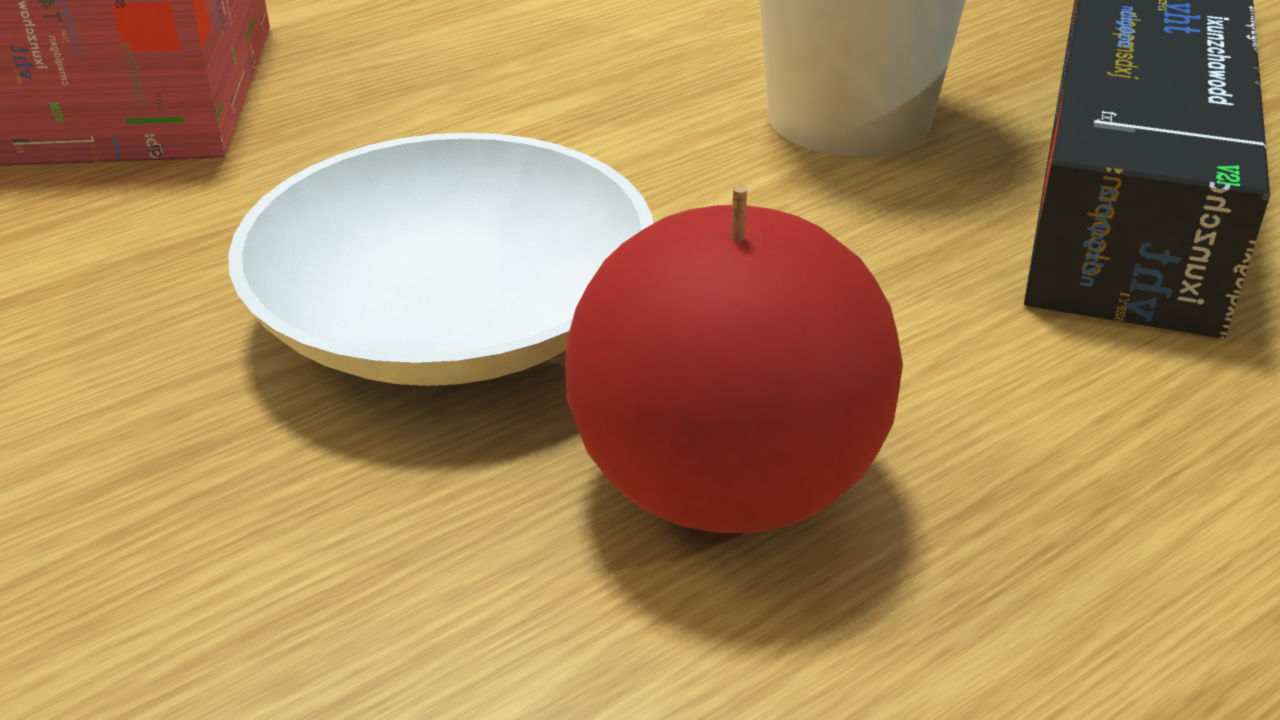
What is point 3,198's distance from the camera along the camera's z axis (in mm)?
376

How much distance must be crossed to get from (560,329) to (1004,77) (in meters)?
0.21

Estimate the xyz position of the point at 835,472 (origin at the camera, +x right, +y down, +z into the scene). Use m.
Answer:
(0.035, 0.020, 0.247)

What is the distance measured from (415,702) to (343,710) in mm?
12

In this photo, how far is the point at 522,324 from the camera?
0.32m

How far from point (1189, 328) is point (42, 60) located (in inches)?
11.92

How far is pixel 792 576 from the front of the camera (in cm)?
26.4

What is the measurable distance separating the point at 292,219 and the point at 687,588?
0.14 meters

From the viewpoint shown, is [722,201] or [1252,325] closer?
[1252,325]

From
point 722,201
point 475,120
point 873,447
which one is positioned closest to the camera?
point 873,447

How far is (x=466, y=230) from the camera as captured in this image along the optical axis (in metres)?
0.35

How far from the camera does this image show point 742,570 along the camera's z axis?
10.43 inches

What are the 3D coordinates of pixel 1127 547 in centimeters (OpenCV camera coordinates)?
(9.5, 3.7, 26.9)

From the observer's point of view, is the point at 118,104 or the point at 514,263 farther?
the point at 118,104

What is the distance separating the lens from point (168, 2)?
1.195 ft

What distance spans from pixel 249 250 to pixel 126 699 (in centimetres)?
11.4

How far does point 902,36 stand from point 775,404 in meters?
0.17

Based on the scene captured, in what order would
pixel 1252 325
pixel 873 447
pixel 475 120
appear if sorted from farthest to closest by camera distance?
pixel 475 120
pixel 1252 325
pixel 873 447

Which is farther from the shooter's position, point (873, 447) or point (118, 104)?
point (118, 104)

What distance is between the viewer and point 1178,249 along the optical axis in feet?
1.02

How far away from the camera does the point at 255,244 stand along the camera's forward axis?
322 mm

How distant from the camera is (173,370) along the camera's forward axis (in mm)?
316

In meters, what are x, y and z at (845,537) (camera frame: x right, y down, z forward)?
(0.040, 0.035, 0.272)
